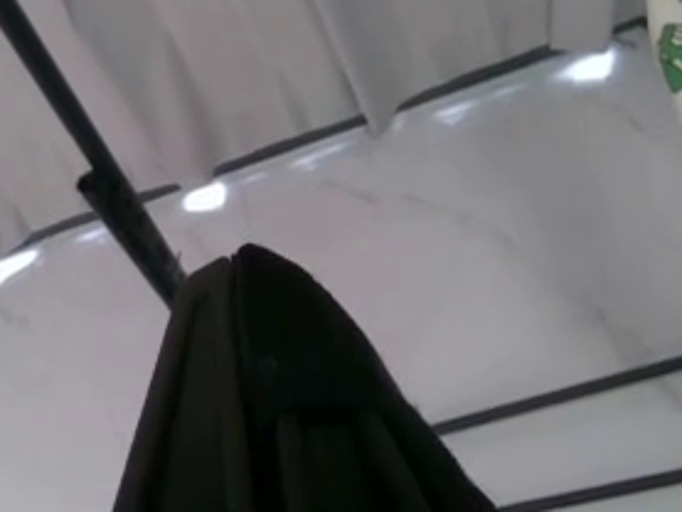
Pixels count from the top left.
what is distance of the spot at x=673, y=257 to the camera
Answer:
1.36 meters.
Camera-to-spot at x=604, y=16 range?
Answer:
1.62 meters.
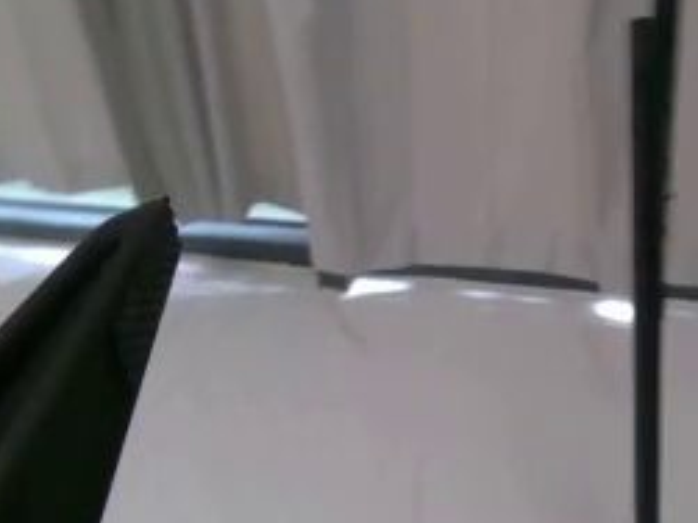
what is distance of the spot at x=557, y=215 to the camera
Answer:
1.61 meters.
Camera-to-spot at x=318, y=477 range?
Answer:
1.34 meters.
